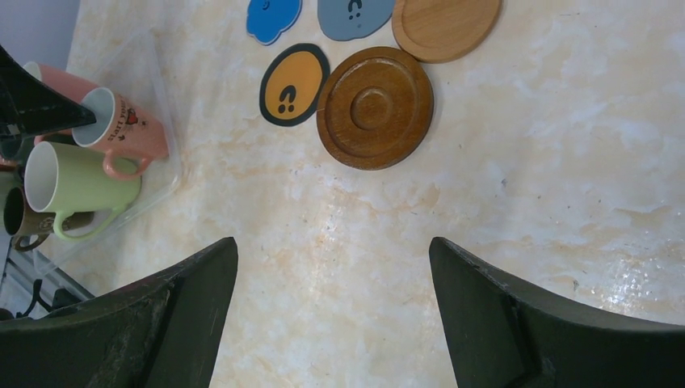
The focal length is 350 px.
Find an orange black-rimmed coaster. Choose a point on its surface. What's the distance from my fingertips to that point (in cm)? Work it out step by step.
Where the fingertips would meet: pixel (333, 244), depth ≈ 14.9 cm
Orange black-rimmed coaster: pixel (298, 72), depth ≈ 36.1 cm
Forward = object depth − fingertip depth = 36.1 − 14.9 = 21.2 cm
Right of the fingertips ≈ -4.2 cm
Down from the fingertips ≈ -14.9 cm
Total distance = √(forward² + right² + down²) = √(21.2² + (-4.2)² + (-14.9)²) = 26.3 cm
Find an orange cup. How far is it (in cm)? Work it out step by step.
Location: (124, 135)
Edge pixels: (101, 151), (142, 109)
Apparent size = √((142 − 101)² + (151 − 109)²) = 59 px
Physical size ≈ 6.5 cm
Distance = focal length × physical size ÷ apparent size = 350 × 6.5 ÷ 59 = 38.6 cm
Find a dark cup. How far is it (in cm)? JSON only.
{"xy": [27, 222], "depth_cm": 44.6}
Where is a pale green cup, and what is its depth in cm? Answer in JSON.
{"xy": [69, 187], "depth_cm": 38.8}
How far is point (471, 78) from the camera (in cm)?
28.0
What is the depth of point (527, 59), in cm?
26.1
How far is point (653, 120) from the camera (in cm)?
22.3
